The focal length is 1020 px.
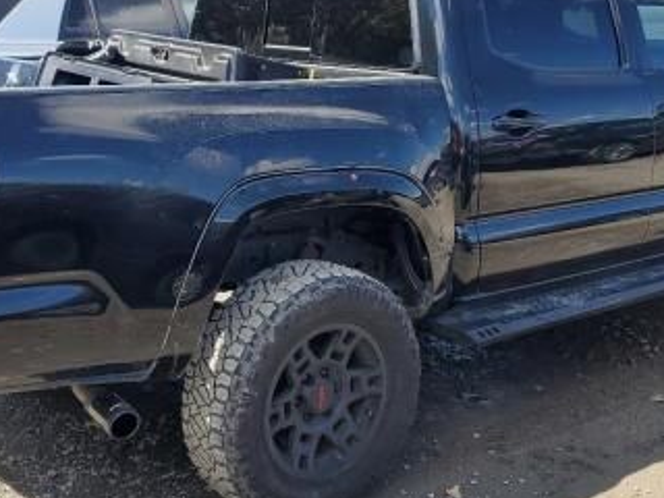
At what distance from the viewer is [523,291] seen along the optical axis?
419cm

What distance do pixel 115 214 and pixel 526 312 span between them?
181cm

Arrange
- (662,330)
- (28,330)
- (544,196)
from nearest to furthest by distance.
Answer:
1. (28,330)
2. (544,196)
3. (662,330)

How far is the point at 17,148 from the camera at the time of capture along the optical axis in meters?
2.74

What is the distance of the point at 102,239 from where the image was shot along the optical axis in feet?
9.57

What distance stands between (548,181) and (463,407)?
109 centimetres

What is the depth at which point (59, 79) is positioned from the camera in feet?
13.1

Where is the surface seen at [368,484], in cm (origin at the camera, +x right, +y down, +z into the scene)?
(13, 83, 362)

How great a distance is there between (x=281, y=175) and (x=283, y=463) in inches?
36.8

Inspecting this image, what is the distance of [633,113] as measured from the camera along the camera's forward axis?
437 centimetres

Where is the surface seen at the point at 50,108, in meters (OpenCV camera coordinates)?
(-0.78, -0.39, 2.80)

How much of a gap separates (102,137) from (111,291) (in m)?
0.45

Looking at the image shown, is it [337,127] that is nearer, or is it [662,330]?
[337,127]

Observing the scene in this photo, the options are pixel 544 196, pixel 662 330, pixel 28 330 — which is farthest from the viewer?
pixel 662 330

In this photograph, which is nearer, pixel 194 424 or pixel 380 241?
pixel 194 424

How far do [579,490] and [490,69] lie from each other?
1.61m

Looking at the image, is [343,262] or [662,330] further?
[662,330]

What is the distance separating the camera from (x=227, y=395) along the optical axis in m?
3.17

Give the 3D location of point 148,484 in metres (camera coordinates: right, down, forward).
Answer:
(-0.66, 0.85, 3.71)

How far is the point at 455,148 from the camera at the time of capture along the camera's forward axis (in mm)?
3737

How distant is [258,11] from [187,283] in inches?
77.5

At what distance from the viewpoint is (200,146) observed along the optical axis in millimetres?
3064

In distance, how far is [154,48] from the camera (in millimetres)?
4310
